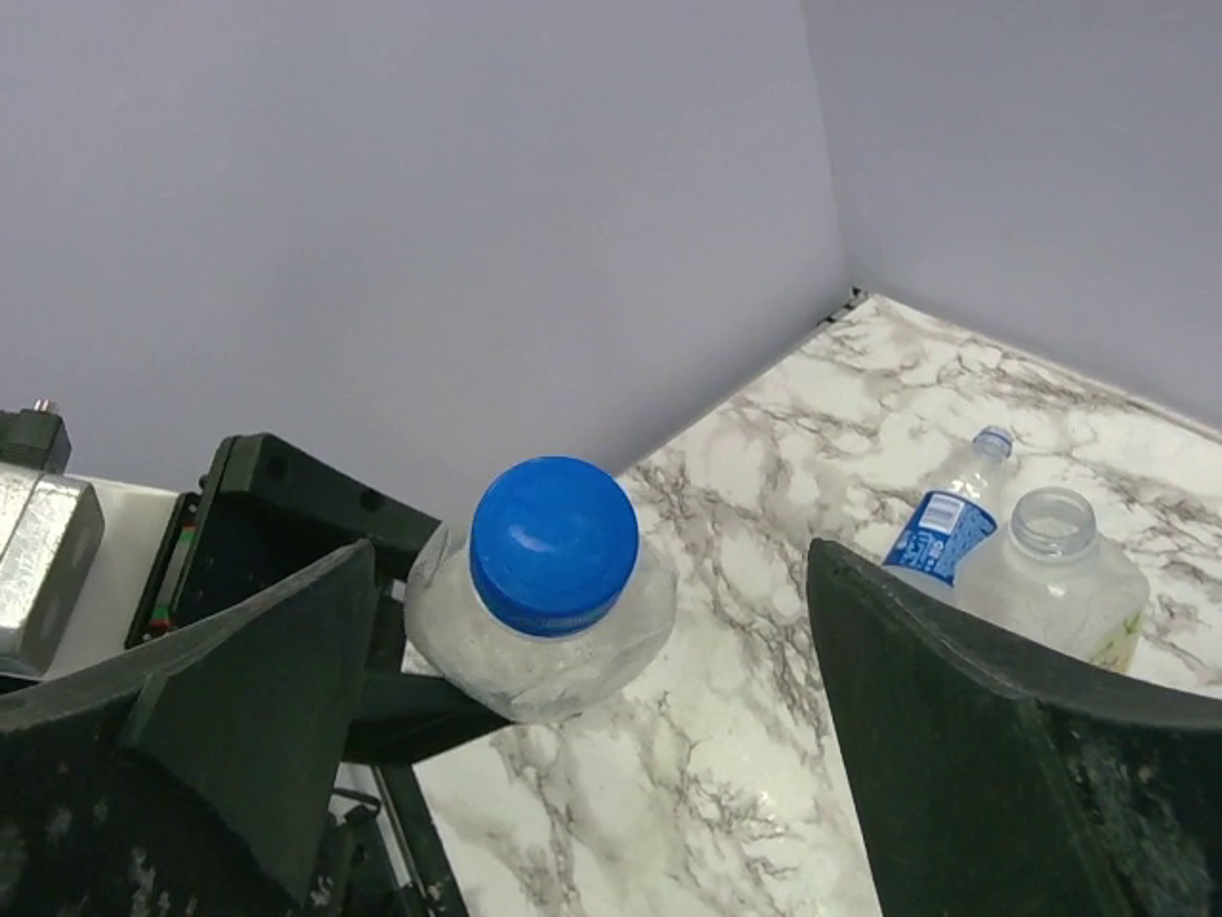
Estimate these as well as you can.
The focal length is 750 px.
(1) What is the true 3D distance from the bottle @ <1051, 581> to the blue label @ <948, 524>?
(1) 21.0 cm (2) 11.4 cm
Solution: (1)
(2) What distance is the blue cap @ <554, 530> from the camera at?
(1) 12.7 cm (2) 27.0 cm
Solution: (1)
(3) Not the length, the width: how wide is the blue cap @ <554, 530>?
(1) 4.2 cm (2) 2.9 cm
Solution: (2)
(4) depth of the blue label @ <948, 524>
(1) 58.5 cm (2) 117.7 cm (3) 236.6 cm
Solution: (1)
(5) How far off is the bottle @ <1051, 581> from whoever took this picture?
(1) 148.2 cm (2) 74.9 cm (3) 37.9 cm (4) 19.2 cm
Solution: (3)
